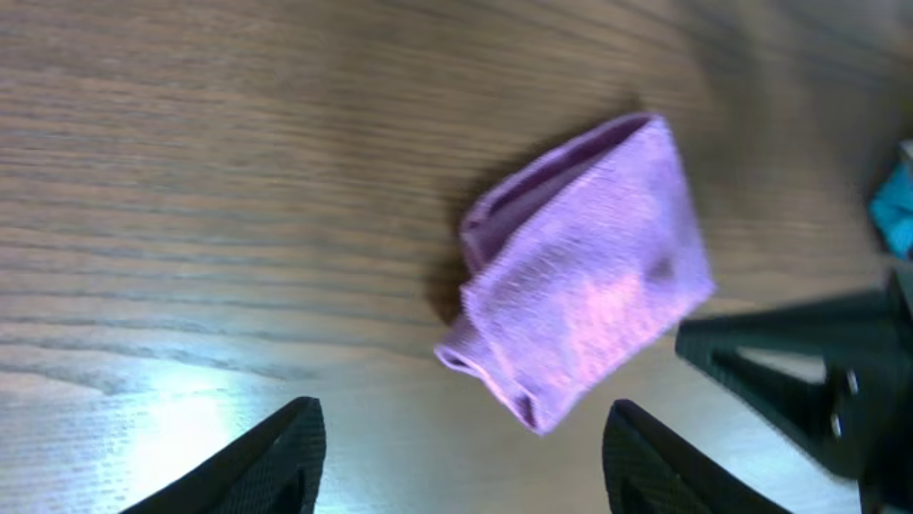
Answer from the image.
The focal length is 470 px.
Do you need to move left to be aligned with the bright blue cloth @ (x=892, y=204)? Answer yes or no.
No
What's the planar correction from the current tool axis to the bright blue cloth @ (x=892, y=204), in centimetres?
Right: 34.5 centimeters; down: 5.2 centimeters
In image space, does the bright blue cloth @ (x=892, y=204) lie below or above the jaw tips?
Above
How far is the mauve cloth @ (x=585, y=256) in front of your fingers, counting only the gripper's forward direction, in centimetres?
14.7 centimeters
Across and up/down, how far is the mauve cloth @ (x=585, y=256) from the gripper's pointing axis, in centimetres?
Right: 6.6 centimeters; down: 3.4 centimeters
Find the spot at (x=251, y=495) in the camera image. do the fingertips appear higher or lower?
Higher
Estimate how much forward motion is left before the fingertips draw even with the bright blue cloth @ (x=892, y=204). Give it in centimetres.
27.8 centimeters
